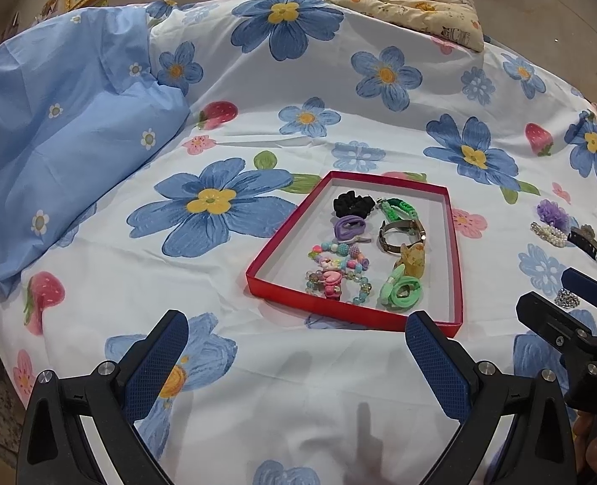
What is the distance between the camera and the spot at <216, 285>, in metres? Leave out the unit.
0.263
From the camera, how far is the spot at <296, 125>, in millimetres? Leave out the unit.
561
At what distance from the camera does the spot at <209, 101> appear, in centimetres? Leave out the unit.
59.6
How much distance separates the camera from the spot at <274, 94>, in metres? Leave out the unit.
0.569
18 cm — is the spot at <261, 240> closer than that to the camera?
no
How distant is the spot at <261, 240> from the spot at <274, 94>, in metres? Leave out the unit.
0.439
